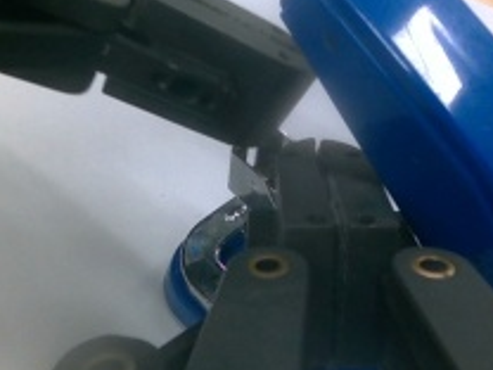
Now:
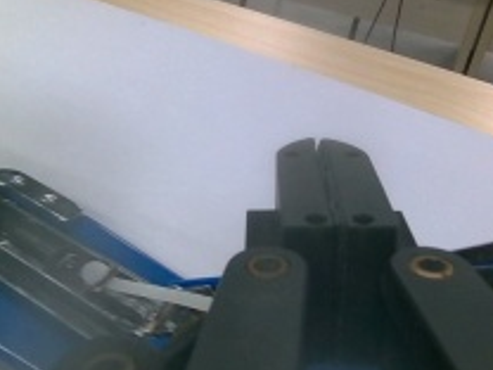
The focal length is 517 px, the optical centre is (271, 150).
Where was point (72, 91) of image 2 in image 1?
hidden
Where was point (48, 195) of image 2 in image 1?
hidden
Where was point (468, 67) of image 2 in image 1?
out of view
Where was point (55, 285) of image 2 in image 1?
out of view
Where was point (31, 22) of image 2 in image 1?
out of view
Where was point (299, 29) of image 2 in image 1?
out of view
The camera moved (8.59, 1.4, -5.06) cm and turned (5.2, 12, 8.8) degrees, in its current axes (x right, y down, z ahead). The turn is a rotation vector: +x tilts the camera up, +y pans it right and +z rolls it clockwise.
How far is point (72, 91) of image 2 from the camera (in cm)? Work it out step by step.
Same point in image 1: hidden, so can't triangulate
Depth by eye ≈ 27.7 cm
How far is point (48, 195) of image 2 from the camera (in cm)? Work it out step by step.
Same point in image 1: hidden, so can't triangulate
Depth by eye ≈ 19.3 cm
